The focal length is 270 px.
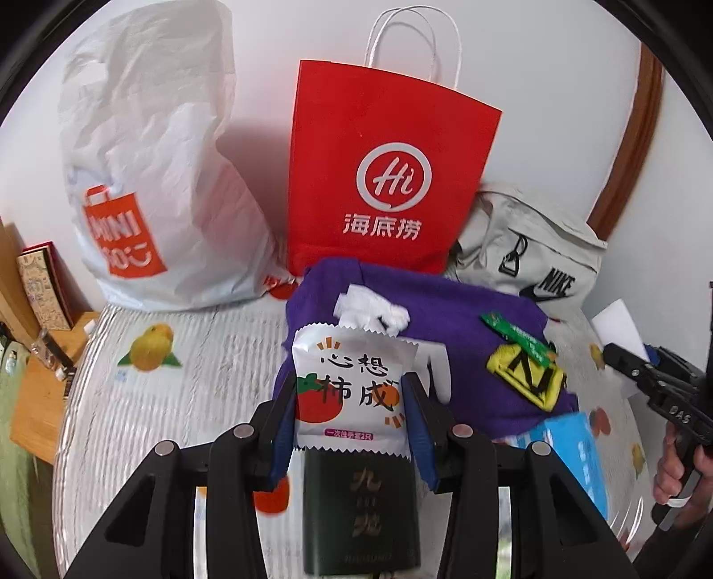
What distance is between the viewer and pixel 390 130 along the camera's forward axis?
0.230 meters

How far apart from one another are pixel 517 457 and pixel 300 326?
23.6cm

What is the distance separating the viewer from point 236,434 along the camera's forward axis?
7.1 cm

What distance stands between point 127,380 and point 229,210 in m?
0.214

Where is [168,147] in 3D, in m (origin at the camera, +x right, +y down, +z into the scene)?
(-0.136, -0.120, 0.141)

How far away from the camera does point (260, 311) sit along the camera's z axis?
1.034 feet

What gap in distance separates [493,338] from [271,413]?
34.7 cm

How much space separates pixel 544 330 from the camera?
0.393 metres

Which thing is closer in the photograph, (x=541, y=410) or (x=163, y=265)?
(x=163, y=265)

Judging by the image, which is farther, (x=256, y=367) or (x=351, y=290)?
(x=351, y=290)

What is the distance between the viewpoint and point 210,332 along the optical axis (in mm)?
281

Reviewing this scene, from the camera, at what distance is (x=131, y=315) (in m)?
0.267

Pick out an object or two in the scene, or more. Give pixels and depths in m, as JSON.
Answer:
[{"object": "dark green box", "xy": [361, 512], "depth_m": 0.142}, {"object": "red paper bag", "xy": [383, 178], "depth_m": 0.272}, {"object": "purple towel", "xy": [464, 339], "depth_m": 0.340}, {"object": "white Miniso bag", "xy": [147, 178], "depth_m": 0.146}, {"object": "yellow-black cloth", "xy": [526, 374], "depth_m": 0.282}, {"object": "white snack packet", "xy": [352, 392], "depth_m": 0.105}]

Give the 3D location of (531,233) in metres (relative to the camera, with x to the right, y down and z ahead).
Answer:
(0.261, -0.111, 0.326)

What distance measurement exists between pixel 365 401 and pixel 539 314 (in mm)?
391

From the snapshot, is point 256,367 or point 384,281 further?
point 384,281

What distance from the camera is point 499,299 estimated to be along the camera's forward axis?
0.372 m

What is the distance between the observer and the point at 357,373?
11.3 cm
